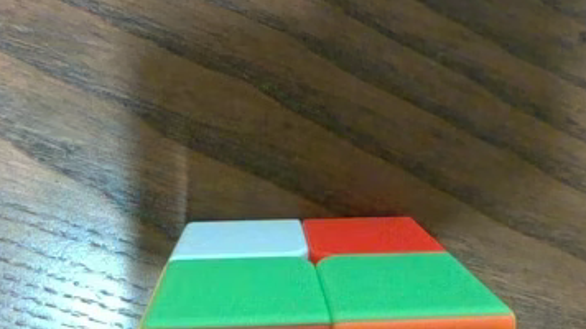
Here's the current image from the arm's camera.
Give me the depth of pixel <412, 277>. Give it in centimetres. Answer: Estimated at 8.5 centimetres.
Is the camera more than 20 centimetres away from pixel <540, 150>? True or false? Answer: False.
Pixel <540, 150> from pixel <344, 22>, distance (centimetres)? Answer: It's about 5.2 centimetres.
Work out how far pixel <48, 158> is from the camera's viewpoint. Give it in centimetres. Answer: 11.0 centimetres.
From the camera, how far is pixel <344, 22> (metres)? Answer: That's 0.111 metres.
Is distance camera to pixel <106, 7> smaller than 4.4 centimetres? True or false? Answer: False.
